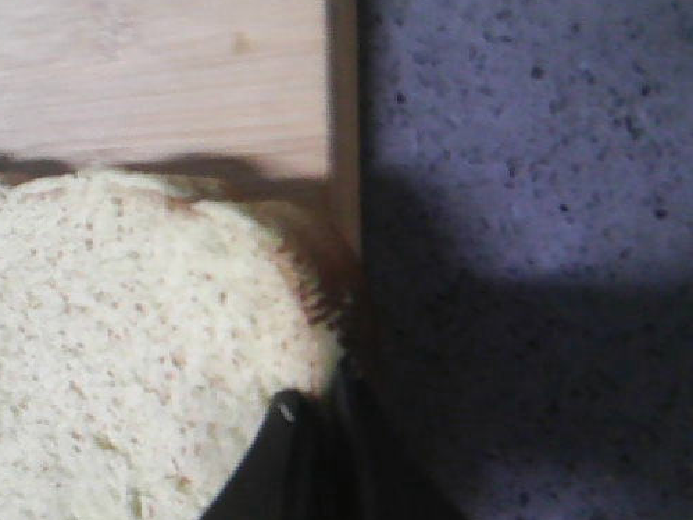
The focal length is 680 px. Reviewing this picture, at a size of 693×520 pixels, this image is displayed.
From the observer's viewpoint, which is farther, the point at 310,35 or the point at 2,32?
the point at 2,32

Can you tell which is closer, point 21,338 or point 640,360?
point 640,360

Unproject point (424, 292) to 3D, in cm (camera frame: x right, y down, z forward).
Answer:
(1.8, 0.8, 15.9)

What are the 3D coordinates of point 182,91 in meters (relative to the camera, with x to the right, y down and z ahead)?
(-0.040, -0.041, 0.165)

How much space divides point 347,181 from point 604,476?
0.082 m

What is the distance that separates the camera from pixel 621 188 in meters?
0.141

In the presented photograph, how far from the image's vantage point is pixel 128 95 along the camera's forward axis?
0.172 metres

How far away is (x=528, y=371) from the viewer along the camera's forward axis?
0.493ft

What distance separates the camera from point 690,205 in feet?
0.448

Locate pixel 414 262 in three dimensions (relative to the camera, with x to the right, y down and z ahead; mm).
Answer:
(16, 0, 160)

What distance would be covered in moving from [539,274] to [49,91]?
13.7cm

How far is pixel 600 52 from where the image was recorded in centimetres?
14.2

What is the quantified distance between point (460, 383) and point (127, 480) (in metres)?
0.078

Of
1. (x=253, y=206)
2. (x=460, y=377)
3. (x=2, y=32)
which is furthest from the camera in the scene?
(x=2, y=32)

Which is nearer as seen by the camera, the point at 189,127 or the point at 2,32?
the point at 189,127

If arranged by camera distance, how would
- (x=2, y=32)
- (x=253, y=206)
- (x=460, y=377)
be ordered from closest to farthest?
(x=253, y=206)
(x=460, y=377)
(x=2, y=32)

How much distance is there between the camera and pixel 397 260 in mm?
162

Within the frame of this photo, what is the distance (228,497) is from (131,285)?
78 mm

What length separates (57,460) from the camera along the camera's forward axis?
163 millimetres

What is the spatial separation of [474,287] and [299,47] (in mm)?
66

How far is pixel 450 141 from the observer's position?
0.155 metres

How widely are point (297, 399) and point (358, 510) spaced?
0.099 ft

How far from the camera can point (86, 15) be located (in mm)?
177
